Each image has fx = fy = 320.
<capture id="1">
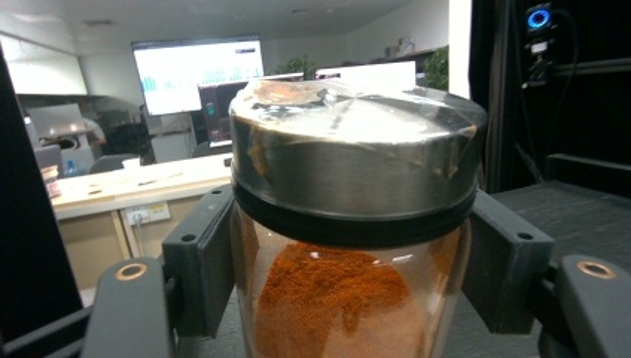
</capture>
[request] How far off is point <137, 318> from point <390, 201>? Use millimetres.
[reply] 49 mm.
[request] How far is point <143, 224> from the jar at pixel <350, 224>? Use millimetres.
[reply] 1416 mm.
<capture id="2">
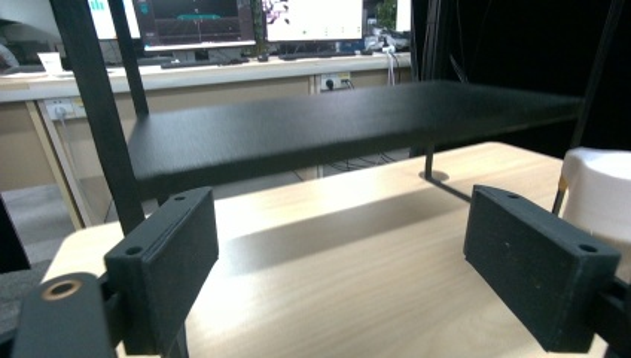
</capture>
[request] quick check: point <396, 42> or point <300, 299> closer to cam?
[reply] Point <300, 299>.
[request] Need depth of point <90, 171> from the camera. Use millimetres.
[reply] 1309 mm.
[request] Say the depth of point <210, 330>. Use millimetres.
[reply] 274 mm.
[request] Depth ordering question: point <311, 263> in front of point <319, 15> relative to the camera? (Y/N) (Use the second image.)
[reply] Y.
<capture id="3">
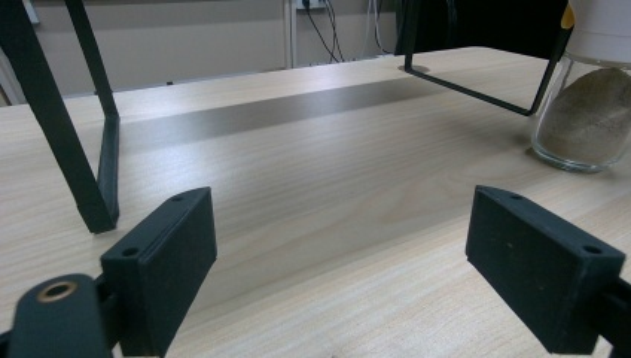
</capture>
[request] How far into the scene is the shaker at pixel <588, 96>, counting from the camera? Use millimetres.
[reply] 256 mm.
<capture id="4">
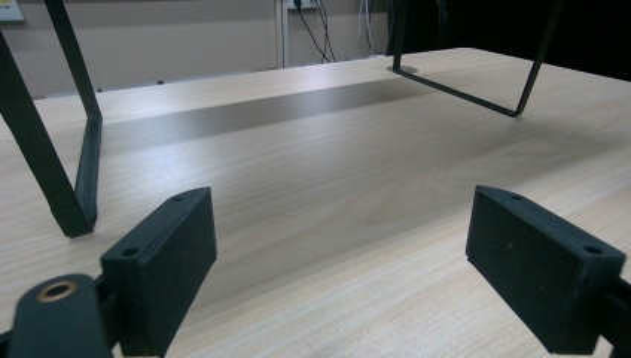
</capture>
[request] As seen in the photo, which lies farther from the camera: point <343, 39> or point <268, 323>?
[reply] Point <343, 39>.
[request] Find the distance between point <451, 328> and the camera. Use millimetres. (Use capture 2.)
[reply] 268 mm.
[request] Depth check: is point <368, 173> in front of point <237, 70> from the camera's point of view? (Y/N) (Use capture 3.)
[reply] Y.
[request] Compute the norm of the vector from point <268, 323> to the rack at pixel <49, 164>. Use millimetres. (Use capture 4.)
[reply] 153 mm.
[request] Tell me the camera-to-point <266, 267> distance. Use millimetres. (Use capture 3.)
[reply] 201 mm.
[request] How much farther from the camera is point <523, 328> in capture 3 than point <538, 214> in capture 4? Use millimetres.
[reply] 87 mm.
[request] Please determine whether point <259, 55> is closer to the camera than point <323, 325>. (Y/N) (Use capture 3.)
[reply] N.
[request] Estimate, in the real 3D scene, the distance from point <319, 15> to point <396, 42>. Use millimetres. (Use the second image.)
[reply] 529 mm.
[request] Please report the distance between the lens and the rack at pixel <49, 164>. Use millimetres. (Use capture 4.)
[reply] 183 mm.
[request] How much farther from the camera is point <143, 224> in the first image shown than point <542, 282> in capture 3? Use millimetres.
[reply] 1213 mm.
